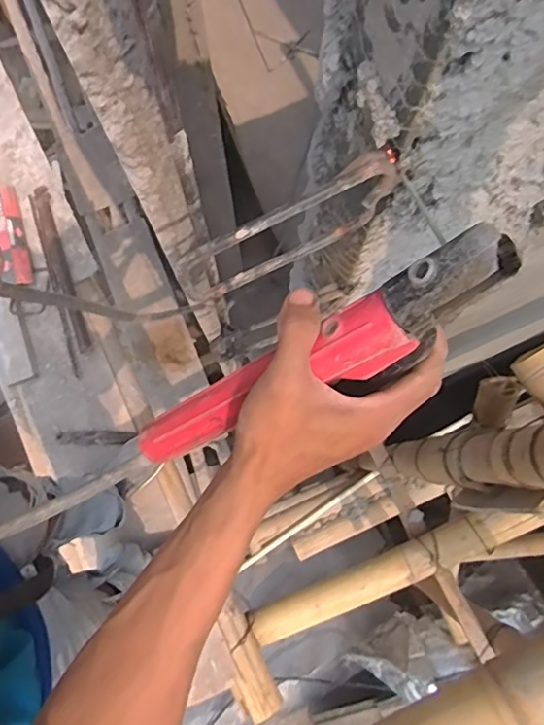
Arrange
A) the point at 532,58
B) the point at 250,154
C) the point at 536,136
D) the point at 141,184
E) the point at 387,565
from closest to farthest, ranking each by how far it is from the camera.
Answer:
the point at 532,58 < the point at 536,136 < the point at 141,184 < the point at 387,565 < the point at 250,154

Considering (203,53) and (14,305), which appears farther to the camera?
(14,305)

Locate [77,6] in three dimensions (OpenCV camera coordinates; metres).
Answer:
(-0.183, -0.335, 0.518)

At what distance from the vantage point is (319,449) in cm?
31.5

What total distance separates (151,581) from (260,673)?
1.100 m

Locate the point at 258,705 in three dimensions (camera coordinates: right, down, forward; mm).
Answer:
(-29, 768, 1237)

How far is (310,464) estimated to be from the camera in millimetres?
320

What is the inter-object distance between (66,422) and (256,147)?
1535 mm

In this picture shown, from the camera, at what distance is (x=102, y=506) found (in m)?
1.108

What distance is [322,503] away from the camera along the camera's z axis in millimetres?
2441

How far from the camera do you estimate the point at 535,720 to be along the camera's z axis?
40.6cm

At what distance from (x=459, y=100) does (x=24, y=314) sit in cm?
137.0

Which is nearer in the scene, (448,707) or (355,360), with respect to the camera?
(355,360)

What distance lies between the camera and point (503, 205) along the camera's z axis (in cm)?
43.9

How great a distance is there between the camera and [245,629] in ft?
4.233

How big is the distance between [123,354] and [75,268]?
285 millimetres

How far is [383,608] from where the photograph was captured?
2684 millimetres

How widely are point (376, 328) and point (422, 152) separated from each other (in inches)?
4.75

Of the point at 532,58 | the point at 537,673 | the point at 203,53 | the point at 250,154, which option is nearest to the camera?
the point at 532,58

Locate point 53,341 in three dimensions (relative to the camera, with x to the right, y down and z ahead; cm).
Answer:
(-56.7, -5.4, 143.2)

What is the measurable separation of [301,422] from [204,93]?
1007 mm

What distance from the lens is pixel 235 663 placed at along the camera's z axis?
4.075ft

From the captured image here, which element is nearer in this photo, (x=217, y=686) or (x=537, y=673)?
(x=537, y=673)
